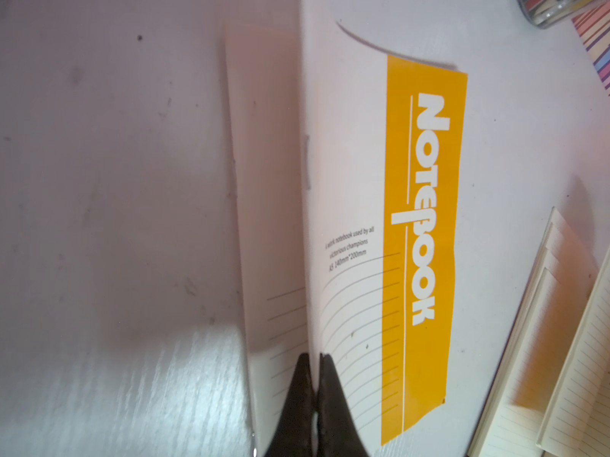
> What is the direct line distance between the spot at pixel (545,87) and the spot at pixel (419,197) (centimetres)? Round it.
approximately 17 centimetres
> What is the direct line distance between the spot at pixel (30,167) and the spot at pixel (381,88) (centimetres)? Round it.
approximately 13 centimetres
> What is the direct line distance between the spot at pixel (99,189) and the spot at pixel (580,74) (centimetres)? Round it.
approximately 38 centimetres
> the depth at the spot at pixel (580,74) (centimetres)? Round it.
approximately 23 centimetres
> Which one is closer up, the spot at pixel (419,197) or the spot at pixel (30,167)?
the spot at pixel (30,167)
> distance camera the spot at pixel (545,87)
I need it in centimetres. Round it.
approximately 20 centimetres
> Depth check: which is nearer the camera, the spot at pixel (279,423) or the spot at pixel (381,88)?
the spot at pixel (279,423)
